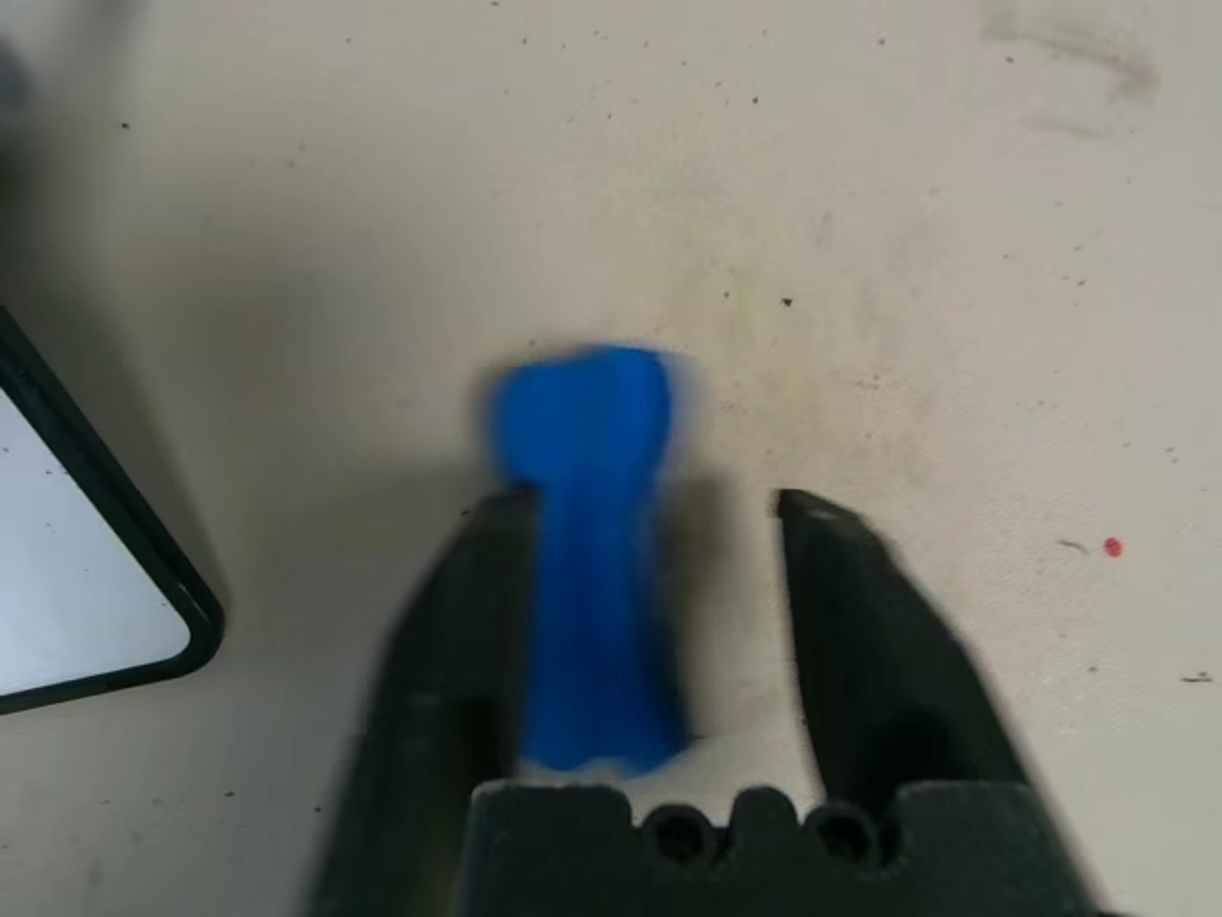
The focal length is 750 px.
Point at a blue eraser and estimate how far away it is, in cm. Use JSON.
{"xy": [579, 421], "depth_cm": 13.8}
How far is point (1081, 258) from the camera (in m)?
0.134
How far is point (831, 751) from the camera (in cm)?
8.9
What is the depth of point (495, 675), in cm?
7.9
